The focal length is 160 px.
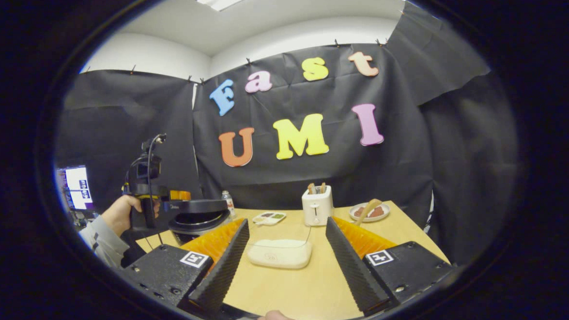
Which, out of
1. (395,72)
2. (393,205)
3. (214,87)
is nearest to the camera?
(393,205)

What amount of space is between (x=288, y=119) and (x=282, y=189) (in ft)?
1.85

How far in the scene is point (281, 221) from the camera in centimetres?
75.5

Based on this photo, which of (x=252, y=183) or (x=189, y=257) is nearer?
(x=189, y=257)

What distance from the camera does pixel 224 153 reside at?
1185mm

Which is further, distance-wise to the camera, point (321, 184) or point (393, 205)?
point (321, 184)

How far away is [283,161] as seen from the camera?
1.08 metres

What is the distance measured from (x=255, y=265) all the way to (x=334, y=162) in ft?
2.69

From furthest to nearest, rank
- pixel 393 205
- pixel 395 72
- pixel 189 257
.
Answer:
1. pixel 395 72
2. pixel 393 205
3. pixel 189 257

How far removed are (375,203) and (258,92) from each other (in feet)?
3.84

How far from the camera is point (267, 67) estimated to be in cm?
112.2

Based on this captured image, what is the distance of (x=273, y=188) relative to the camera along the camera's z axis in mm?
1078

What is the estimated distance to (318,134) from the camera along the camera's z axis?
102.7 centimetres

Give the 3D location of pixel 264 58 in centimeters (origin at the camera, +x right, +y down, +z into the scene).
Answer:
(-18.4, -103.3, 112.2)

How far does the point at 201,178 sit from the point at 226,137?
0.47m

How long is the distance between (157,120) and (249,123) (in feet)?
2.66

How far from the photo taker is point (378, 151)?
904 millimetres

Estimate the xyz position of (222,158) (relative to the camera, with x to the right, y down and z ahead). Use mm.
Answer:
(-503, -13, 1189)

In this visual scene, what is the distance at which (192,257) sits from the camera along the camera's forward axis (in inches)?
2.53

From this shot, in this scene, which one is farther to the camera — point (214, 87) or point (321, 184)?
point (214, 87)

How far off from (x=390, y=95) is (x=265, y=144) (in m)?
1.02

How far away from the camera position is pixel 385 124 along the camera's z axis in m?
0.88

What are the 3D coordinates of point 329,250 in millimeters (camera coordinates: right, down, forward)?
(152, 348, 435)
